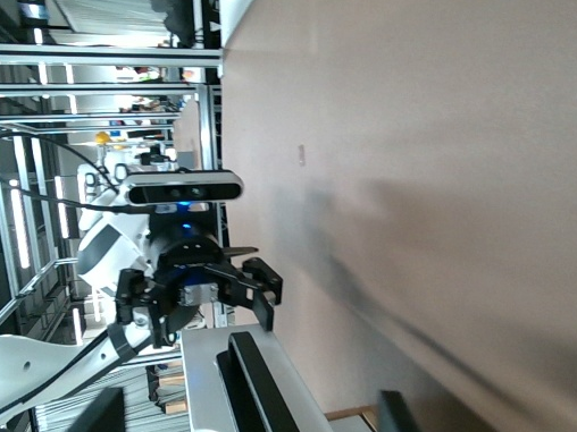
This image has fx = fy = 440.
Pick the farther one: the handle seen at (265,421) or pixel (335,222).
It would be pixel (335,222).
